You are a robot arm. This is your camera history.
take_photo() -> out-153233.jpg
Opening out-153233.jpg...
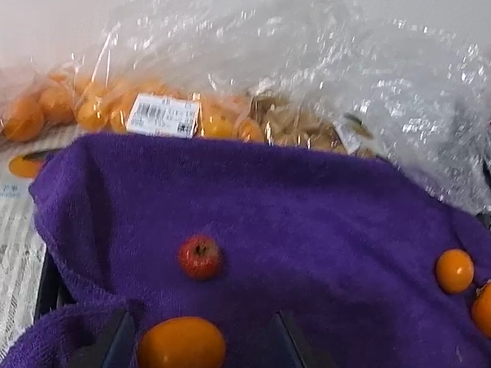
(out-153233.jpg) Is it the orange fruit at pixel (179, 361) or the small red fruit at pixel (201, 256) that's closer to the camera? orange fruit
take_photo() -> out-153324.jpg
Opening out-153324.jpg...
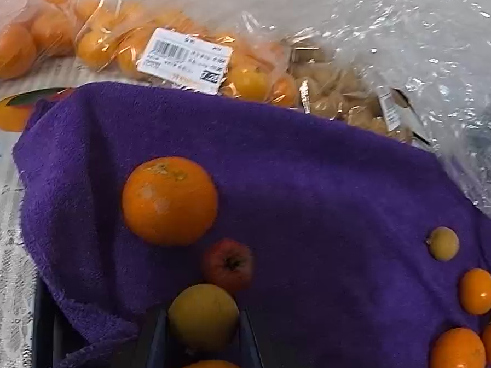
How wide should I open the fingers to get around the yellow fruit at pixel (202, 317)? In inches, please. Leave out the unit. 1.0
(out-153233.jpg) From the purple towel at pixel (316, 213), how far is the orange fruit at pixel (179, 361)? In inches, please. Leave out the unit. 6.6
